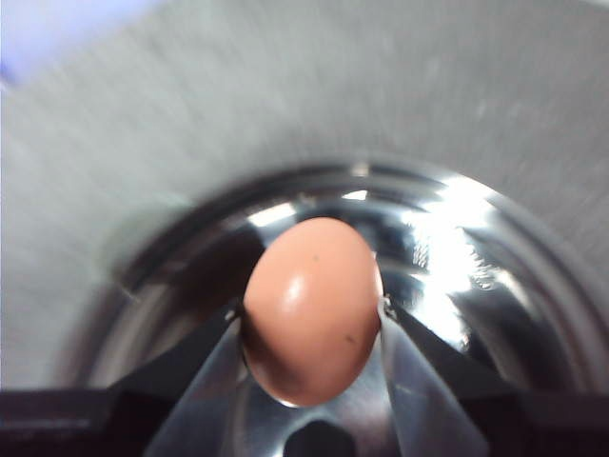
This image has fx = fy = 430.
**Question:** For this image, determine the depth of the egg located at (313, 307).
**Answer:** 113 millimeters.

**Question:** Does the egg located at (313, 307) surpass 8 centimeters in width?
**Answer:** No

